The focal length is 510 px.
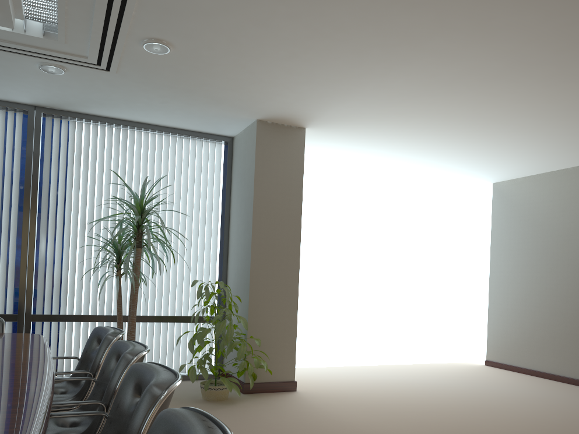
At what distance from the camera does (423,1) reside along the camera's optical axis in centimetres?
336

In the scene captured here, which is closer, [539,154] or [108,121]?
[108,121]

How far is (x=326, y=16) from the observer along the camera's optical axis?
359 cm

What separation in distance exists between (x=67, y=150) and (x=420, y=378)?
208 inches

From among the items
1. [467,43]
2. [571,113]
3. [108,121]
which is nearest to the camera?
[467,43]

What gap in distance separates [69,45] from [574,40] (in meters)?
3.76

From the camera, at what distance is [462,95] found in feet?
16.0

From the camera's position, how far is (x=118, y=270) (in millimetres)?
5254

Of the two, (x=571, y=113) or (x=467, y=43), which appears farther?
(x=571, y=113)

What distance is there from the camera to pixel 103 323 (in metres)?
5.85

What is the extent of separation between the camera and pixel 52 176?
5836 mm

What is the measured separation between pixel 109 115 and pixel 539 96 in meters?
4.45

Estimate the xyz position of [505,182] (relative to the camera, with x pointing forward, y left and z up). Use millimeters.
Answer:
(8442, -3501, 550)

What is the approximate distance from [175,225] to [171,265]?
1.65 feet

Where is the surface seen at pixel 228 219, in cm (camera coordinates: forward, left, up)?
(649, 77, -4)

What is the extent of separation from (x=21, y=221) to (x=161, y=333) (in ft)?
6.54

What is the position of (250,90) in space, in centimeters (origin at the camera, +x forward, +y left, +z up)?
(500, 37, 118)

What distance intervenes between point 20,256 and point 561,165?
7.04 meters

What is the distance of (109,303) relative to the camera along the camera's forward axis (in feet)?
19.4

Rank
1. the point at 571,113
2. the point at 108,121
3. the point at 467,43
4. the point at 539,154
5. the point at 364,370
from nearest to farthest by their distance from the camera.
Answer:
the point at 467,43, the point at 571,113, the point at 108,121, the point at 539,154, the point at 364,370

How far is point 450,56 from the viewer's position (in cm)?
410

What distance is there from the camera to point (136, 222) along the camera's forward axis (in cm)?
528

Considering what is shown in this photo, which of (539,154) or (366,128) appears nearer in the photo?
(366,128)
